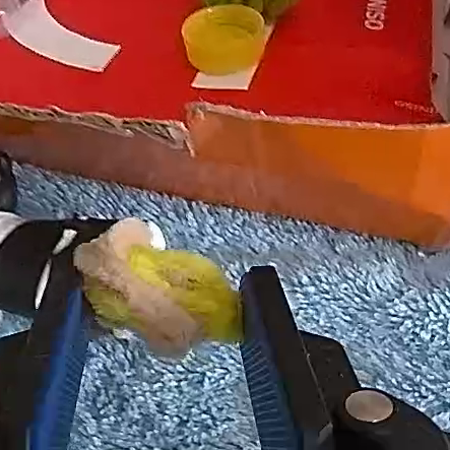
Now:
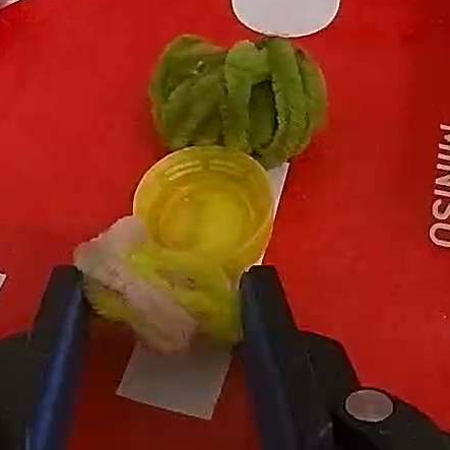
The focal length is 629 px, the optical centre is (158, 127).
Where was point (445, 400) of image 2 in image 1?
[377, 90]
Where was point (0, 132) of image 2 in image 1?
out of view
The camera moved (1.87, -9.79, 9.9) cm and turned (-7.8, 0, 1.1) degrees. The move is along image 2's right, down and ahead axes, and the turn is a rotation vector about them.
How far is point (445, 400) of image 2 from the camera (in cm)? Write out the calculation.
Match in image 1: (377, 90)
Lens distortion: too large to triangulate
Estimated depth ≈ 10.8 cm
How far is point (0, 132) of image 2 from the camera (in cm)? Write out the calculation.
Match in image 1: out of view, so can't triangulate
Estimated depth ≈ 16.6 cm
